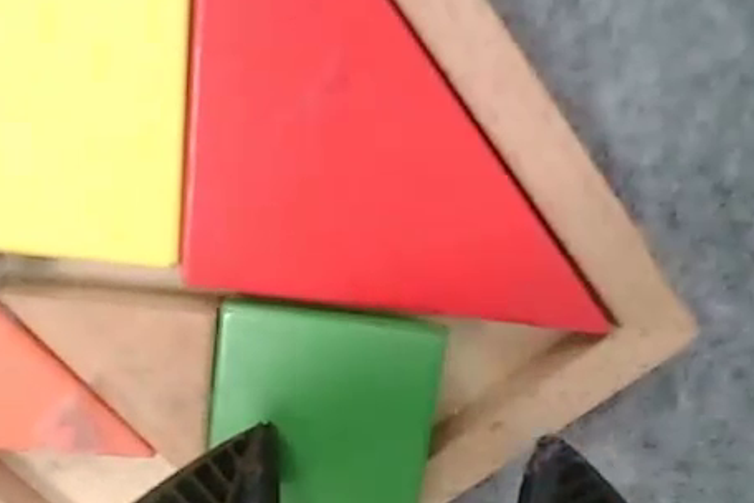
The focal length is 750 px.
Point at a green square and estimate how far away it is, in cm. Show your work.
Pixel: (329, 407)
Edges: (210, 402), (430, 430)
Apparent size = √((430 − 210)² + (430 − 402)²) = 222 px
Actual size ≈ 3.7 cm
Depth = focal length × actual size ÷ apparent size = 750 × 3.7 ÷ 222 = 12.5 cm
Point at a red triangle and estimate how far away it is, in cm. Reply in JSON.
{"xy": [339, 153], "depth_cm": 11.1}
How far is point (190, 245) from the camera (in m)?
0.12
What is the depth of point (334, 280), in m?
0.12
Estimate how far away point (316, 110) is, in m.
0.11
